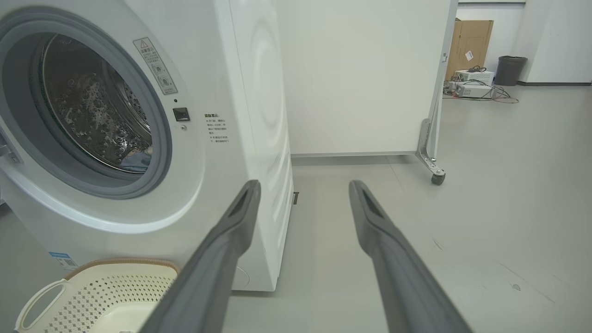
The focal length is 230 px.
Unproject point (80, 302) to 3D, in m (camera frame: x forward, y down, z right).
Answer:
(0.471, 0.301, -0.472)

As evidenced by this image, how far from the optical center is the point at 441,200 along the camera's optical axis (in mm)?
819

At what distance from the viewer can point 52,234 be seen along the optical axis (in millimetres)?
492

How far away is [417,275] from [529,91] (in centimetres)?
303.4

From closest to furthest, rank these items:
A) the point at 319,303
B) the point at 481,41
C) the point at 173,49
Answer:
1. the point at 173,49
2. the point at 319,303
3. the point at 481,41

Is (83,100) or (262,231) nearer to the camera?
(262,231)

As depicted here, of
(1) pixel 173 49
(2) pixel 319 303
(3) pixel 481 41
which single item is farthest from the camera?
(3) pixel 481 41

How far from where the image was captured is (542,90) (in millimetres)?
2037

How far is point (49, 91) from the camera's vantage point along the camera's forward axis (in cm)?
42.4

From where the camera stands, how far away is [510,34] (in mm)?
2307

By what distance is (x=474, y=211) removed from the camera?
2.478 feet

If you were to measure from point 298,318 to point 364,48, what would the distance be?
0.855 metres

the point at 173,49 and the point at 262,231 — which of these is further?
the point at 262,231

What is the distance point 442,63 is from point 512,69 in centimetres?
220.5

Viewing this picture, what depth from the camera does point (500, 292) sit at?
513 millimetres

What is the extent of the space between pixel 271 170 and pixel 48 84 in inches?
18.48

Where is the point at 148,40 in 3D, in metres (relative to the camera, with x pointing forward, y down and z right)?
(0.288, -0.162, -0.191)

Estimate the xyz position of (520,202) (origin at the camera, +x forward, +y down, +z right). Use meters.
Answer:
(0.774, 0.130, 0.790)

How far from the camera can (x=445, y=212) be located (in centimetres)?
76.2

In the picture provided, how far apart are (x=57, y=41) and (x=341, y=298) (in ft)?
2.550

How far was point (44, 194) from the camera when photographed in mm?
444

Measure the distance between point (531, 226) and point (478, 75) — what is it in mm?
2184
